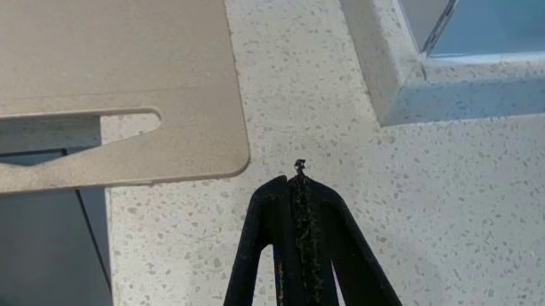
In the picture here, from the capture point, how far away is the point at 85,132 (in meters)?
0.349

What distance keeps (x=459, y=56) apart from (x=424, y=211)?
0.100 m

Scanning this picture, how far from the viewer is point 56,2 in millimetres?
370

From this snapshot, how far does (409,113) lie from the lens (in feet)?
1.224

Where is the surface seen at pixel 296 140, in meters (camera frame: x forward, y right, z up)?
(0.361, 0.014, 0.007)

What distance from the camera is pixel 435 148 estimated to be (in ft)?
1.232

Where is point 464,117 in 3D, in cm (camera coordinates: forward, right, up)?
(38.8, 12.5, 2.2)

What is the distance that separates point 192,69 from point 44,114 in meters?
0.094

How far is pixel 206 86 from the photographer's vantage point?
362mm

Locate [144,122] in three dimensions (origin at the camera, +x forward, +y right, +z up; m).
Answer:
(0.347, -0.077, 0.018)

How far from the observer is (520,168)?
1.241ft

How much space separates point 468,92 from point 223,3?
0.168 metres

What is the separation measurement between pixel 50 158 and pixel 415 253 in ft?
0.755

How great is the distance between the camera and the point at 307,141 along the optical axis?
0.362 m

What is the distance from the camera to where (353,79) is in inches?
15.44

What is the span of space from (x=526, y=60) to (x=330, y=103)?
5.09 inches

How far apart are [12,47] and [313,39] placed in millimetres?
193

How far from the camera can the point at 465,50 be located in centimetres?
36.8
